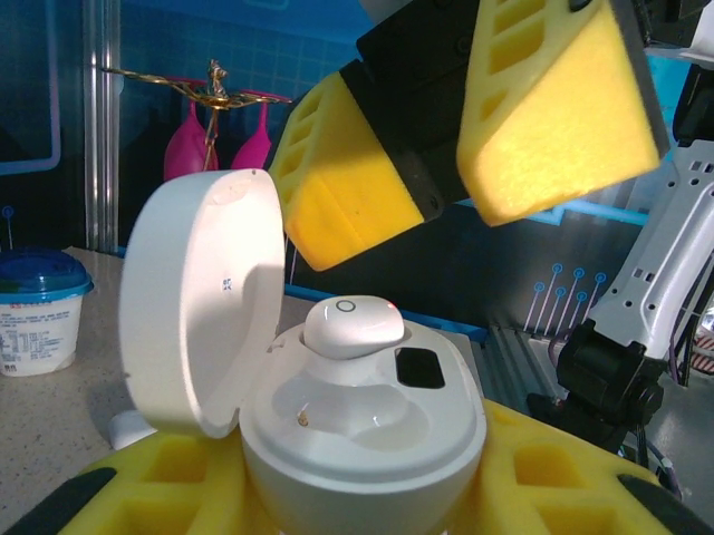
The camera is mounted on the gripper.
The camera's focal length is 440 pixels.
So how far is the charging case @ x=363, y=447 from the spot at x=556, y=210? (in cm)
72.8 cm.

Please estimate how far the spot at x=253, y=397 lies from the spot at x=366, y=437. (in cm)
2.0 cm.

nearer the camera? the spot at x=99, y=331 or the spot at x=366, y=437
The spot at x=366, y=437.

